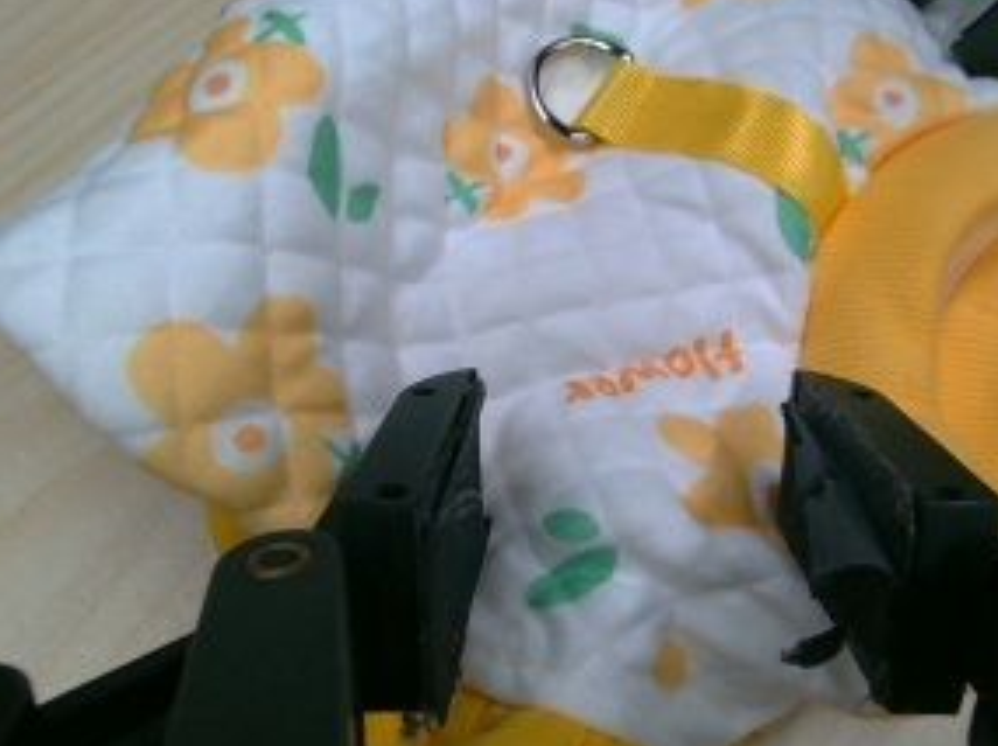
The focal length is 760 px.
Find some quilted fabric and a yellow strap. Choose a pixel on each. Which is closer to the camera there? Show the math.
Quilted fabric: at (330, 232), depth ≈ 9.7 cm
Yellow strap: at (698, 117), depth ≈ 12.2 cm
Depths: 9.7 < 12.2
Closer: quilted fabric
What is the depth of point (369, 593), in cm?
6.9
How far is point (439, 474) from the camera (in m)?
0.076
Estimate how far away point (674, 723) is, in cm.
8.6
